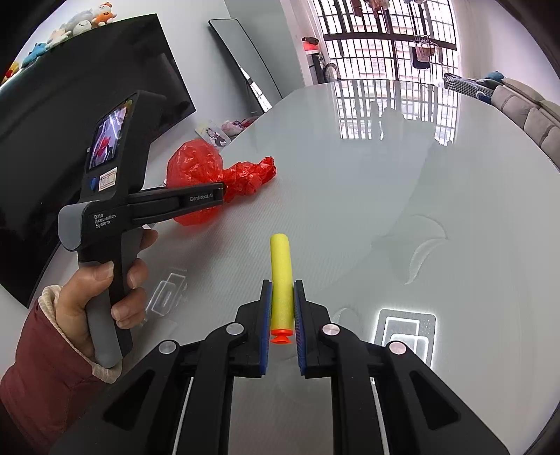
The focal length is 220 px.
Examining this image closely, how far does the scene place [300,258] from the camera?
19.7cm

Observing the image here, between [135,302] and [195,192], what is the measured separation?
0.10 m

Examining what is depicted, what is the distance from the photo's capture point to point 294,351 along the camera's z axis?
14.4 centimetres

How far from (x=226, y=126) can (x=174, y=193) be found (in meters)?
1.52

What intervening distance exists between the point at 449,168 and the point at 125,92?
1.25m

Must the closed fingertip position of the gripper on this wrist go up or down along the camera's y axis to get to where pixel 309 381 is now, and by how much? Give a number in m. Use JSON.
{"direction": "down", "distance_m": 0.063}

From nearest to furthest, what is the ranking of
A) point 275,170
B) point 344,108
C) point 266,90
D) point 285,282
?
1. point 285,282
2. point 275,170
3. point 344,108
4. point 266,90

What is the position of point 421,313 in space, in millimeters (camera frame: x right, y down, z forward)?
(108, 58, 134)

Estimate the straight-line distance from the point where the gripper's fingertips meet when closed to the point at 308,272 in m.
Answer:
0.06

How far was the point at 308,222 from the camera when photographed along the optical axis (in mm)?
224

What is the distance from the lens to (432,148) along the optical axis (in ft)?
0.88

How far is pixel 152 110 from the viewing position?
119 mm

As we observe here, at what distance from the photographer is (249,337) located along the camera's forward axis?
7.5cm

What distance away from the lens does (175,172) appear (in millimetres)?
211

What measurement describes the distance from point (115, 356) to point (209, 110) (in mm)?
1649

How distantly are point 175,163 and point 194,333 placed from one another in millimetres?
177

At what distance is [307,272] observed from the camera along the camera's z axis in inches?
7.32

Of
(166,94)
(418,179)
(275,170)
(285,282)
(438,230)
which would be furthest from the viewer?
(166,94)

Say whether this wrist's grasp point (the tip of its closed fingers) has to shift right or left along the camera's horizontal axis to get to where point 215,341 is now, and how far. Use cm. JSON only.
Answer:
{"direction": "left", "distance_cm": 2.4}

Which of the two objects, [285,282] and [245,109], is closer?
[285,282]

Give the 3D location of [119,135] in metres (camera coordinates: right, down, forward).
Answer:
(-0.116, -0.073, 0.108)

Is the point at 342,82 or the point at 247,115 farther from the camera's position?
the point at 247,115

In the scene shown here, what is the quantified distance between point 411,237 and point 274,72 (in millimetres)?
2174

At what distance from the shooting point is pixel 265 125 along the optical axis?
470 mm

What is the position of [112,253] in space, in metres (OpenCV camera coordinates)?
(-0.119, 0.011, 0.117)

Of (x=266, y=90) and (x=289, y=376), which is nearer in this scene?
(x=289, y=376)

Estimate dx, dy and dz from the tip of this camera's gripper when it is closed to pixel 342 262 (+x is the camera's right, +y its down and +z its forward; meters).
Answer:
(0.053, -0.016, 0.055)
